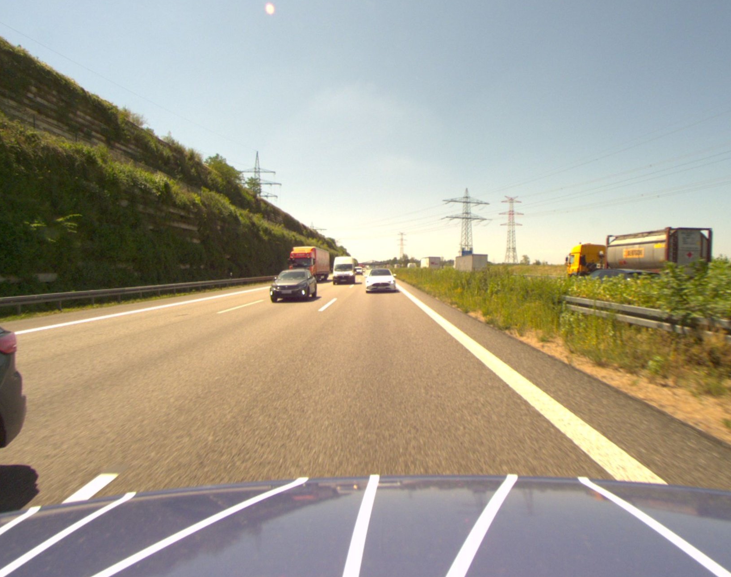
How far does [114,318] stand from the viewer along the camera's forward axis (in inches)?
613

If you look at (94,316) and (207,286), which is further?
(207,286)

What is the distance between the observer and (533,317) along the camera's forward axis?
9.38 metres

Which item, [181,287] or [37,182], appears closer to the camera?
[37,182]

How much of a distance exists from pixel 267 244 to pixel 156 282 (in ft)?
110

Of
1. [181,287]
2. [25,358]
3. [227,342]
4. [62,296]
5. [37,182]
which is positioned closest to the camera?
[25,358]

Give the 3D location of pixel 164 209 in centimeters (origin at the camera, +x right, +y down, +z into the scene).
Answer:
(-1608, -641, 3271)

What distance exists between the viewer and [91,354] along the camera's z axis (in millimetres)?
8521

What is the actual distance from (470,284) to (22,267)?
20158mm

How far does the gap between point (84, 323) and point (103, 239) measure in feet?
43.8

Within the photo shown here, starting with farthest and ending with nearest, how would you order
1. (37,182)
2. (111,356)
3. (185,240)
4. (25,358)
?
(185,240)
(37,182)
(111,356)
(25,358)

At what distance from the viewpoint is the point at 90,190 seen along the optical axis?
2440 cm

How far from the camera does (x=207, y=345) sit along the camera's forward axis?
30.4 ft

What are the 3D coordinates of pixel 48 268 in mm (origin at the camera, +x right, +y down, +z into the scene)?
(-15851, -1014, 20677)

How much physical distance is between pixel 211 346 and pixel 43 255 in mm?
16905

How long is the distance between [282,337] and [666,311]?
7660 millimetres

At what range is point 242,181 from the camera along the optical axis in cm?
7023

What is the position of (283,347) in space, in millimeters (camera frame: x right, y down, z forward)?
(-1725, 1241, 8673)

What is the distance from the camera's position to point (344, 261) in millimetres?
39321

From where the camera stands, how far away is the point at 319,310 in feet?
52.2

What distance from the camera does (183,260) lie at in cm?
3504

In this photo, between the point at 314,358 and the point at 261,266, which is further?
the point at 261,266

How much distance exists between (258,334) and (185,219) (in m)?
30.4
